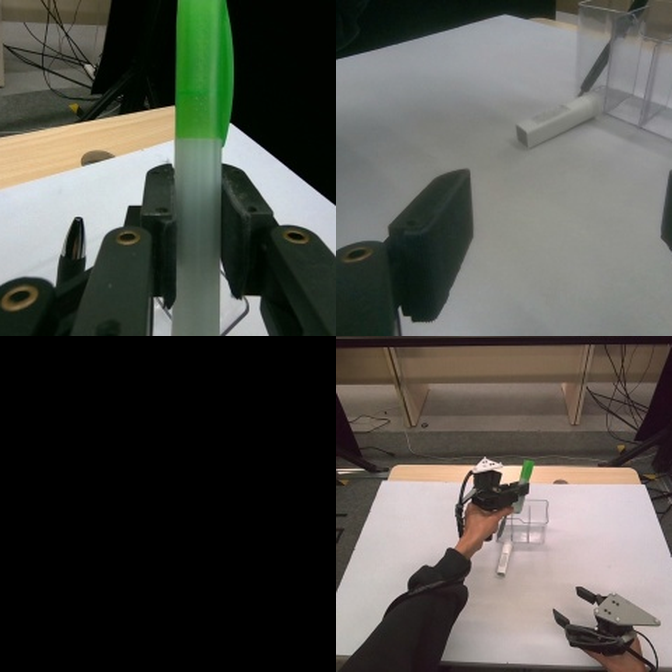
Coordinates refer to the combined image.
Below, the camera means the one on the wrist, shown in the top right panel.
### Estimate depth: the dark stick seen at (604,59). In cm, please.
27.9 centimetres

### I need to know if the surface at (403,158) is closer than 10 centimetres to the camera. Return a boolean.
false

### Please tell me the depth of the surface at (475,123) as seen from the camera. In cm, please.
31.9 centimetres

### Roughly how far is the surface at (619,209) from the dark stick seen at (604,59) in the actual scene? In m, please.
0.149 metres

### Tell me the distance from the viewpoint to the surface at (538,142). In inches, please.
10.9 inches

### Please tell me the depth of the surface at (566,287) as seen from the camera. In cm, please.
17.2 centimetres

